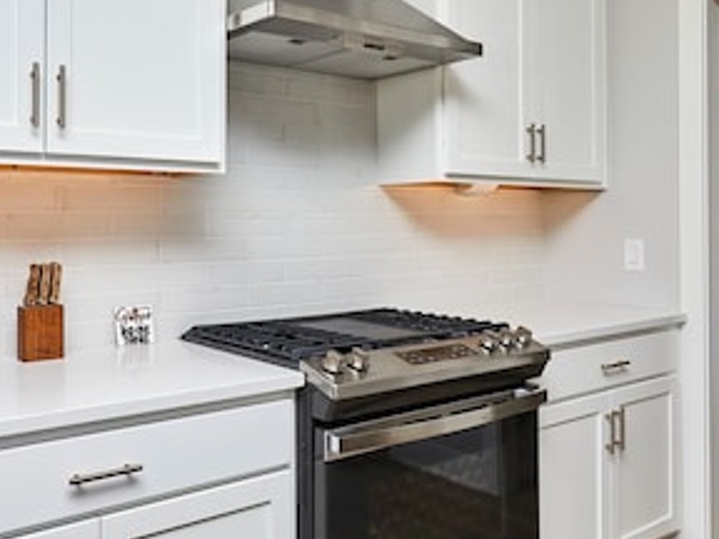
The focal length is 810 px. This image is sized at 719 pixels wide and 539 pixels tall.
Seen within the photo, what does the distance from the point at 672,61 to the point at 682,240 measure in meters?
0.66

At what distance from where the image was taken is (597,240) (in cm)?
326

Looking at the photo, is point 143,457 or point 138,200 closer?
point 143,457

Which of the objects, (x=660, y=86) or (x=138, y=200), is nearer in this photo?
(x=138, y=200)

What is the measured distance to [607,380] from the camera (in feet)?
8.81

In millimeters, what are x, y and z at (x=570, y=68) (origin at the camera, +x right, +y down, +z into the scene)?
(782, -750, 2989)

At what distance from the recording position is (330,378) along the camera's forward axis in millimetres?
1802

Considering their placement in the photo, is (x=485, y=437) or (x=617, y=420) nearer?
(x=485, y=437)

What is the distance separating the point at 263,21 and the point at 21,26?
0.57 m

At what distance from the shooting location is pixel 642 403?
2.84m

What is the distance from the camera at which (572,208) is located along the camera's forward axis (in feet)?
11.0

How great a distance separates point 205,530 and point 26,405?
460 millimetres

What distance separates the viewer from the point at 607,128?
317 centimetres

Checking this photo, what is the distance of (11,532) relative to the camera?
1461mm

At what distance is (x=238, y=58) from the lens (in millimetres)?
2411

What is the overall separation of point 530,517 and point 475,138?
1173mm

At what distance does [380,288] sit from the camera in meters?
2.85

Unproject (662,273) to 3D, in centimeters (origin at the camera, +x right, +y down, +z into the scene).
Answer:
(112, 1, 304)

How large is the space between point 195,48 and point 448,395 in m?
1.07

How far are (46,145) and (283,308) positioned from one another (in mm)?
1020

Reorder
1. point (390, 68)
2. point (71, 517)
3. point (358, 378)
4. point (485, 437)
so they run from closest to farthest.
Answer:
point (71, 517), point (358, 378), point (485, 437), point (390, 68)

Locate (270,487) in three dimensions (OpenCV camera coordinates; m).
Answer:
(-0.20, 0.47, 1.82)

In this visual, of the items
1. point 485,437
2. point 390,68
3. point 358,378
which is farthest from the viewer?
point 390,68
